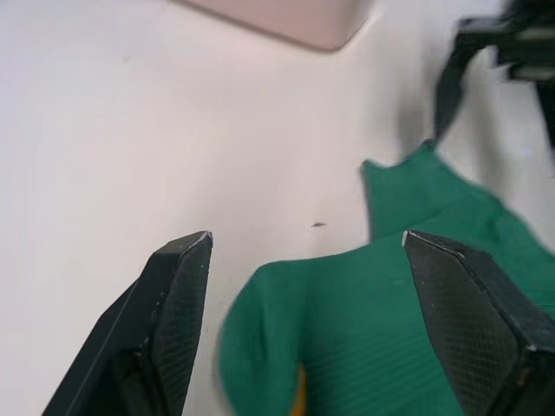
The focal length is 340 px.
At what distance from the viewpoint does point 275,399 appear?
0.154 meters

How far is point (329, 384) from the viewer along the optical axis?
0.158m

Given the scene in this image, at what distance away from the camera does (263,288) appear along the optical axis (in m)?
0.185

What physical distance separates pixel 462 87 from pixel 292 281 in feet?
0.569

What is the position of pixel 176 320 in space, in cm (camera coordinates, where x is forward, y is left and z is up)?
(6.8, 2.0, -2.3)

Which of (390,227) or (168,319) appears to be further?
(390,227)

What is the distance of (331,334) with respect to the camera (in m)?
0.171

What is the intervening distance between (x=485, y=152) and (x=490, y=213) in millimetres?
77

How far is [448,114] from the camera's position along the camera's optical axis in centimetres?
22.9

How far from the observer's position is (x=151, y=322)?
0.060m

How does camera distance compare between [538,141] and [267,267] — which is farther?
[538,141]

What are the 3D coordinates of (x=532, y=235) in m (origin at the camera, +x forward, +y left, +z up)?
(0.225, -0.168, -0.019)

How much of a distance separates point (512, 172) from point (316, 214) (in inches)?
6.67

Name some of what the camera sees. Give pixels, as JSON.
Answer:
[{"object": "green fabric", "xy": [382, 329]}]

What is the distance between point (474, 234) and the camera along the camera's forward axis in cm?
21.9

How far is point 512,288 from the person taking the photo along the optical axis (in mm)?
66

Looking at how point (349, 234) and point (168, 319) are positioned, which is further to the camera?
point (349, 234)
